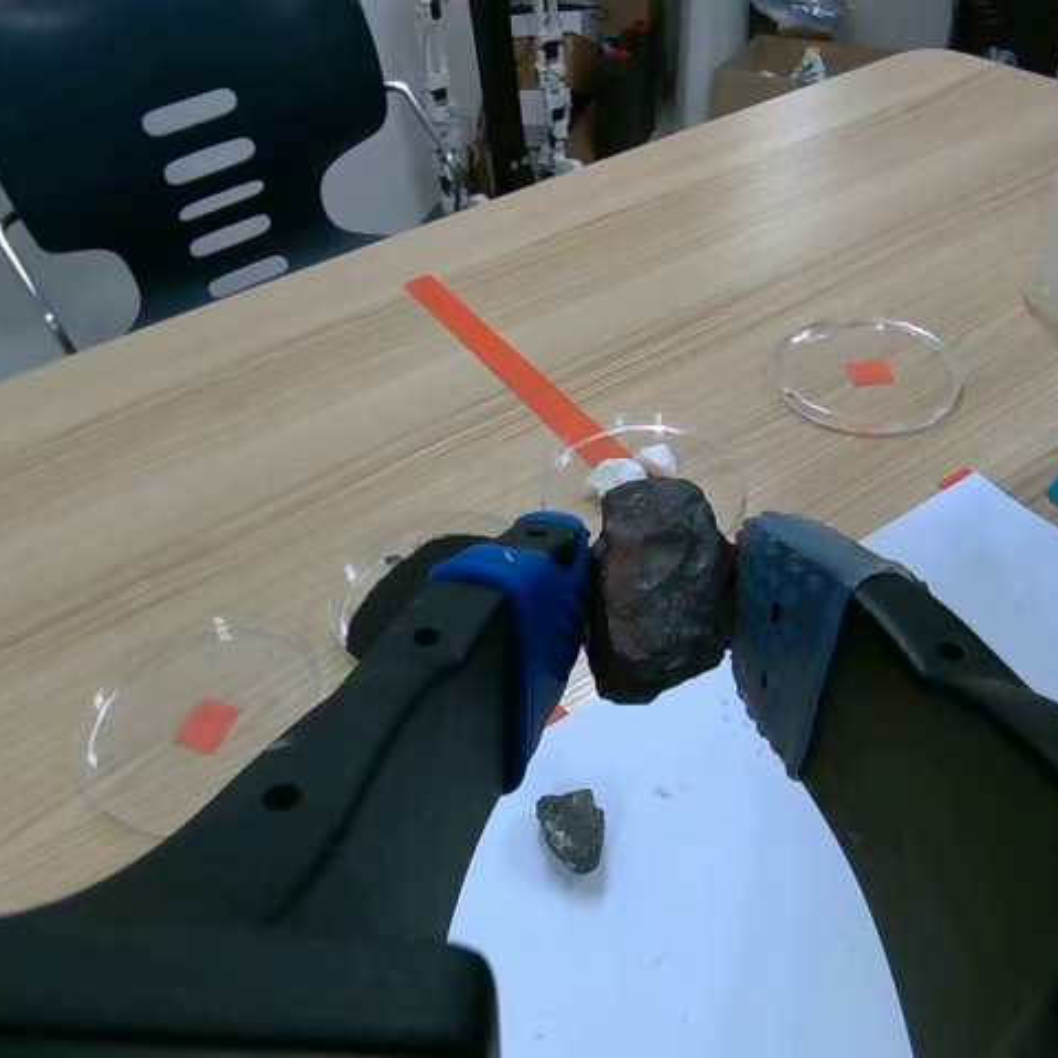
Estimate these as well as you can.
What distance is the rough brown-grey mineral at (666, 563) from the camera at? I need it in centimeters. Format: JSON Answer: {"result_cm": 12.9}
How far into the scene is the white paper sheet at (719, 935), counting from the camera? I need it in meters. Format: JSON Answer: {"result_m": 0.257}
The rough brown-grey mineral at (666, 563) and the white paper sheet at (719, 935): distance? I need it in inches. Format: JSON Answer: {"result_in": 6.8}
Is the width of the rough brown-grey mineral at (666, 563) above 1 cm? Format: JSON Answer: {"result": true}
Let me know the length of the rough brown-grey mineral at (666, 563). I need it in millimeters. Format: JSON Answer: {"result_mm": 33}
